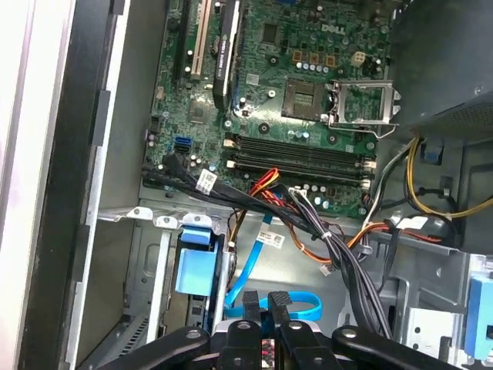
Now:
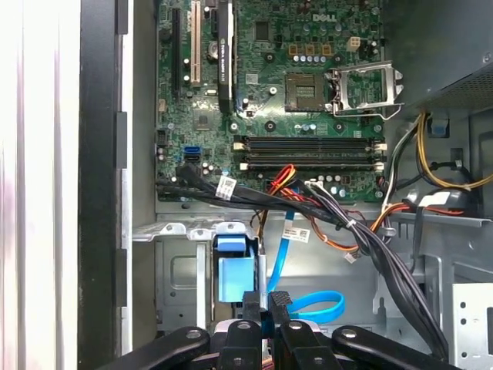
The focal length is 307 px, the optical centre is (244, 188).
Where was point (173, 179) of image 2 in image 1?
[160, 166]
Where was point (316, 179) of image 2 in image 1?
[301, 188]
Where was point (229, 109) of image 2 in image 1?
[224, 105]
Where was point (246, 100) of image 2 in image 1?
[243, 99]
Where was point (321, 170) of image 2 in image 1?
[308, 179]
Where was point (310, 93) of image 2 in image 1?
[308, 101]
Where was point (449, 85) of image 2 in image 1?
[442, 111]
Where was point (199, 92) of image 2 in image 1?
[199, 85]
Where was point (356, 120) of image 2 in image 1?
[350, 135]
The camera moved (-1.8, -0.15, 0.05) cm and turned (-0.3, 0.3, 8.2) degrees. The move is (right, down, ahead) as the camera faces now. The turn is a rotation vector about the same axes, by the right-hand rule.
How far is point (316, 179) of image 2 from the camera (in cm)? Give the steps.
Same point in image 1: (301, 188)
Lens distortion: small
Without the rotation = (301, 188) rotated by (0.3, -0.3, -8.2) degrees = (299, 178)
Disparity in x = 299 - 316 = -17 px
Pixels from centre = 299 - 244 = 55 px
Depth = (focal length * move right - pixels from centre * move ahead) / disparity = (307 * (-1.8) - 55 * 0.05) / (-17) = (-552.6 - 2.75) / (-17) = -555.35 / (-17) = 32.7 cm
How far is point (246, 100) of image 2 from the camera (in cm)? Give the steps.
Same point in image 1: (243, 99)
Lens distortion: small
Without the rotation = (243, 99) rotated by (0.3, -0.3, -8.2) degrees = (229, 98)
Disparity in x = 229 - 246 = -17 px
Pixels from centre = 229 - 244 = -15 px
Depth = (focal length * move right - pixels from centre * move ahead) / disparity = (307 * (-1.8) - (-15) * 0.05) / (-17) = (-552.6 - (-0.75)) / (-17) = -551.85 / (-17) = 32.5 cm
